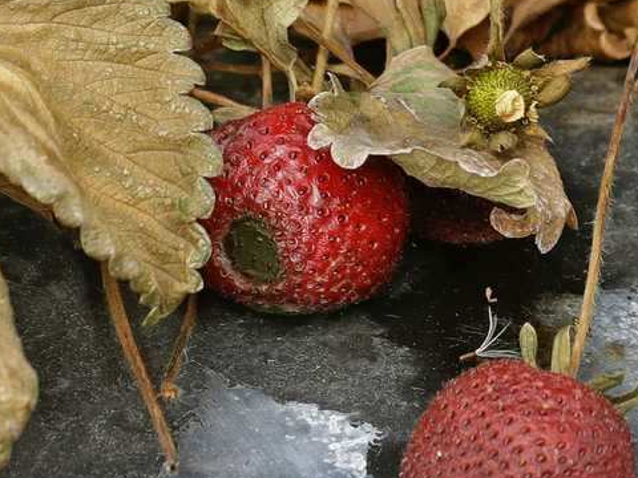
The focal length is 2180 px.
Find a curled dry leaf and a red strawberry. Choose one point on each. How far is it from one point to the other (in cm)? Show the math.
Curled dry leaf: pixel (76, 113), depth ≈ 29.8 cm
Red strawberry: pixel (520, 462), depth ≈ 27.2 cm
Offset in the image plane ≈ 7.3 cm
Depth offset = 29.8 - 27.2 = 2.6 cm
Total distance = √(offset in the image plane² + depth offset²) = √(7.3² + 2.6²) = 7.7 cm
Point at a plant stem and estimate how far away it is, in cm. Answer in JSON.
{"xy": [609, 182], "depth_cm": 31.5}
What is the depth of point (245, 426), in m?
0.301
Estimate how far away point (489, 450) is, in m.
0.274
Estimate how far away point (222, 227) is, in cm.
31.7
